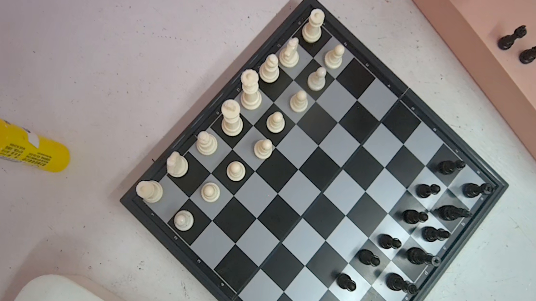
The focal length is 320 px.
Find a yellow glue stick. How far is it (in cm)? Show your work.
Location: (9, 141)
Opposite edges: (6, 159), (15, 125)
Size in pixels = √((15 − 6)² + (159 − 125)²) = 35 px
True size ≈ 2.3 cm
Distance = focal length × true size / size in pixels = 320 × 2.3 / 35 = 21.0 cm
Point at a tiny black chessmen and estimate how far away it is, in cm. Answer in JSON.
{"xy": [413, 215], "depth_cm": 28.3}
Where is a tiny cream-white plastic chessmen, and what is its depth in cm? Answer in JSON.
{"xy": [250, 89], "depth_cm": 26.1}
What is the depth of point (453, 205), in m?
0.294
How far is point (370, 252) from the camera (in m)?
0.278
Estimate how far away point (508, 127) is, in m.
0.326
